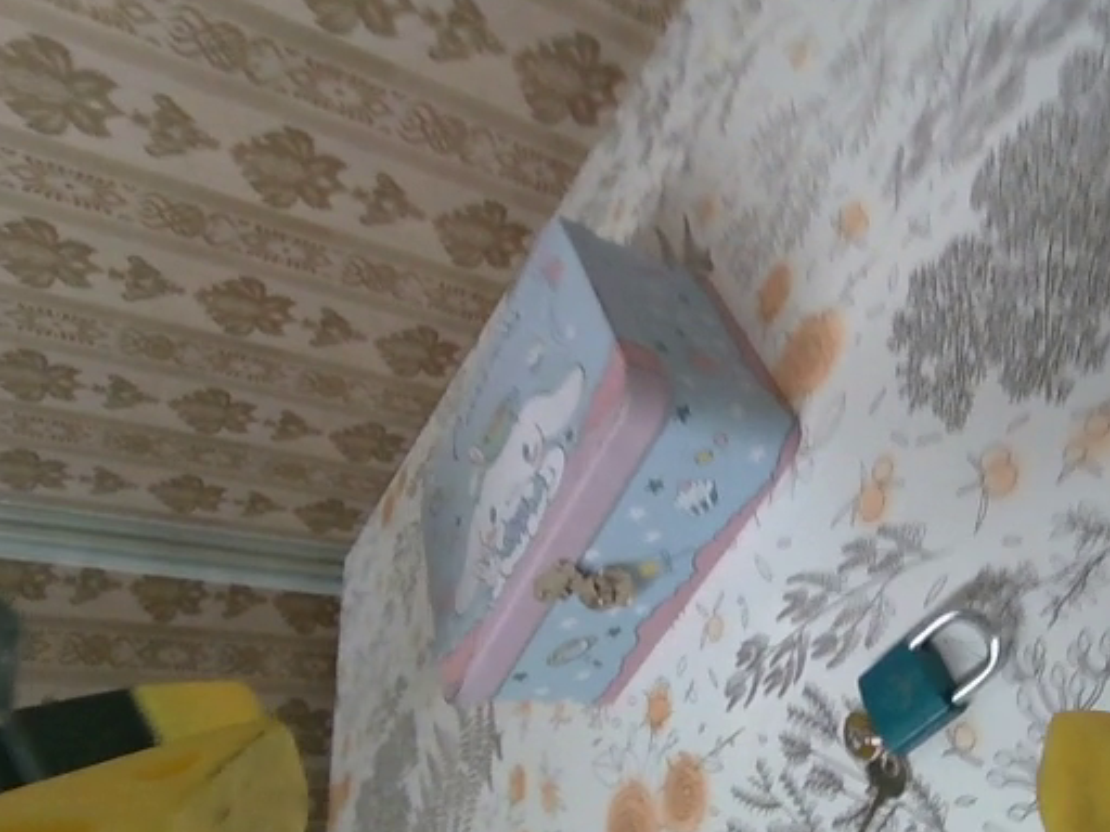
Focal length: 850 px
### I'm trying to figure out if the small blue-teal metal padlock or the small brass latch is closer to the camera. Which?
small blue-teal metal padlock

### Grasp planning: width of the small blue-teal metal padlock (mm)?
24

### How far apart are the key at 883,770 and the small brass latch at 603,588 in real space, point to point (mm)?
120

